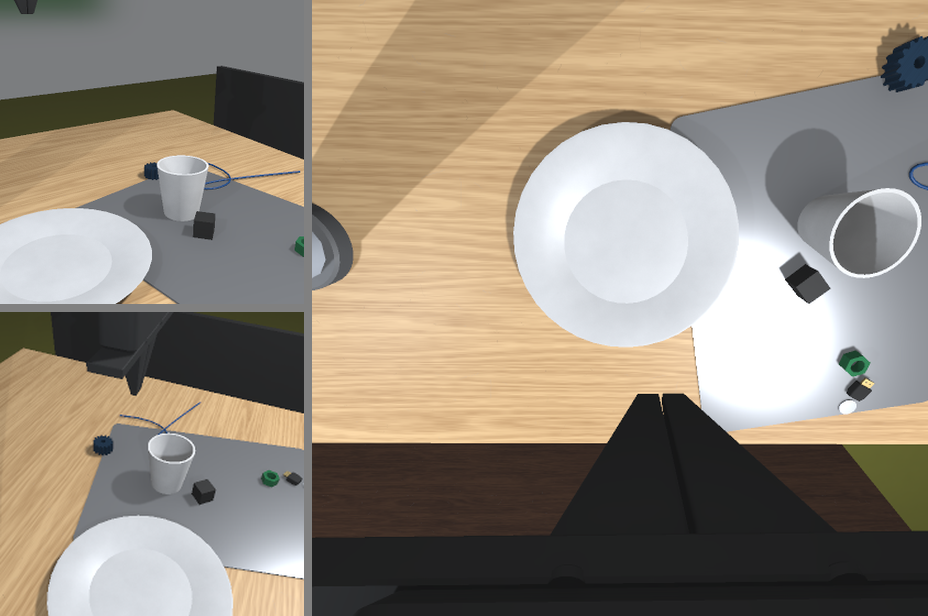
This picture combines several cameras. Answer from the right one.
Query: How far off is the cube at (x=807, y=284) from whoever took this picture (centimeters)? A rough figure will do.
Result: I'd say 35 cm.
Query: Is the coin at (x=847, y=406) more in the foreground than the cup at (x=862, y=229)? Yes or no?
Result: No
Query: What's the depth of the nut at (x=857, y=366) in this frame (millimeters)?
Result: Around 416 mm.
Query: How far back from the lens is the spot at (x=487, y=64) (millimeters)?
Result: It's 301 mm away.
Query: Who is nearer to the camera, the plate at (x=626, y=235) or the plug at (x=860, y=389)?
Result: Pretty sure it's the plate.
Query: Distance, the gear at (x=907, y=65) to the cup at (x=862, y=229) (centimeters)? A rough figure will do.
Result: They're about 13 cm apart.
